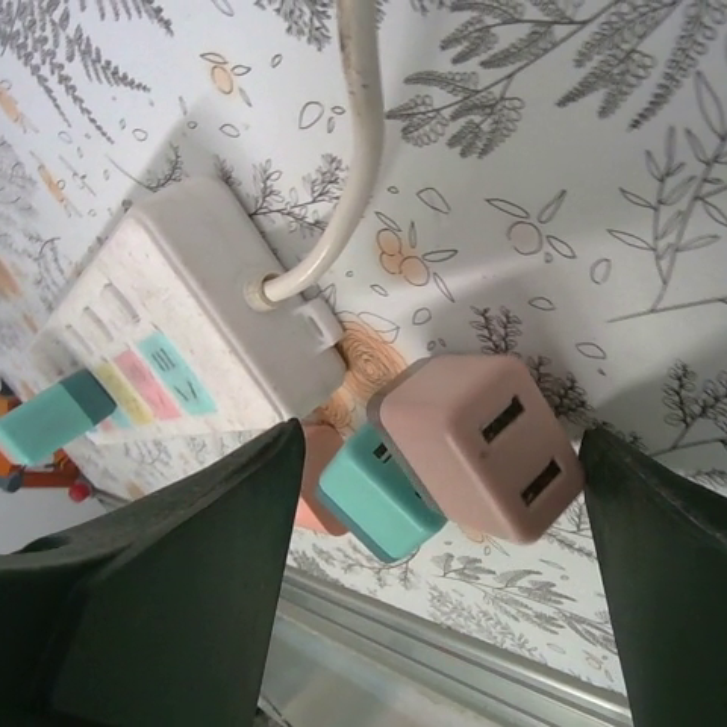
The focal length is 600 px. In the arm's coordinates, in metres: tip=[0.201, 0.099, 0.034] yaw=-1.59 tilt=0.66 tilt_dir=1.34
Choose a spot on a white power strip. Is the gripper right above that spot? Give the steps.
White power strip: pixel (158, 318)
Where the gripper would land: (441, 437)
Gap right in the image ≈ -0.108 m
Gap up in the image ≈ -0.007 m (measured parallel to the ground, though from here the point appears above the landing spot)
Image right, in the arm's axes = (cos(yaw), sin(yaw)) = (cos(-1.59), sin(-1.59)) = (-0.019, -1.000)
Image up, in the arm's axes = (-sin(yaw), cos(yaw)) = (1.000, -0.019)
Move = gap right * image right + gap up * image up = -0.108 * (-0.019, -1.000) + (-0.007) * (1.000, -0.019) = (-0.005, 0.108) m
Target = tip + move = (0.201, 0.099) + (-0.005, 0.108) = (0.196, 0.207) m
Length of the move = sqrt((-0.005)^2 + 0.108^2) = 0.108 m
Lined up (within 0.02 m)? 0.108 >= 0.02, so no
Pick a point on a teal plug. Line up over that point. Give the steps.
Teal plug: pixel (365, 488)
Where the gripper would land: (441, 437)
Gap right in the image ≈ -0.026 m
Gap up in the image ≈ -0.040 m
Image right, in the arm's axes = (cos(yaw), sin(yaw)) = (cos(-1.59), sin(-1.59)) = (-0.019, -1.000)
Image up, in the arm's axes = (-sin(yaw), cos(yaw)) = (1.000, -0.019)
Move = gap right * image right + gap up * image up = -0.026 * (-0.019, -1.000) + (-0.040) * (1.000, -0.019) = (-0.040, 0.027) m
Target = tip + move = (0.201, 0.099) + (-0.040, 0.027) = (0.161, 0.126) m
Length of the move = sqrt((-0.040)^2 + 0.027^2) = 0.048 m
Lined up before moving (within 0.02 m)? 0.048 >= 0.02, so no
